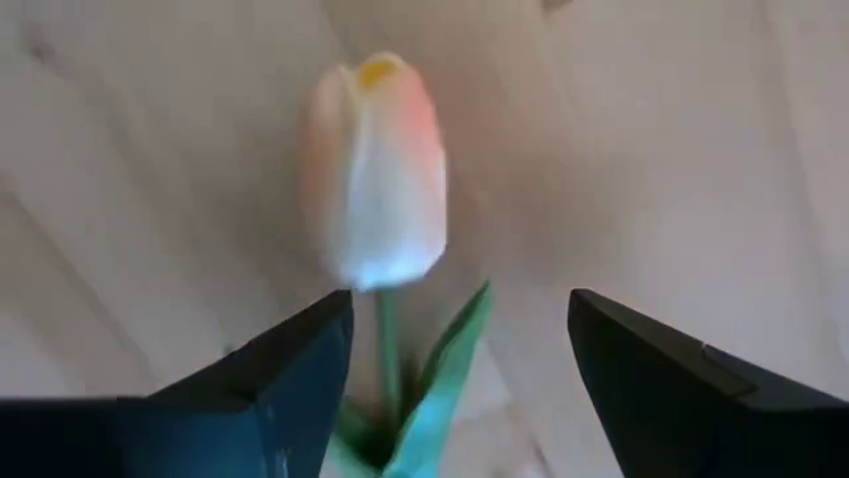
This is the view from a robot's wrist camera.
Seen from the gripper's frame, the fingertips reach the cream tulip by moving 2 cm to the left, 3 cm up and 0 cm forward.
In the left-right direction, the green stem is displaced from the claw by 2 cm to the left.
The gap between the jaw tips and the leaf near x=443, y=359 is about 3 cm.
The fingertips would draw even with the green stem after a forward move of 2 cm.
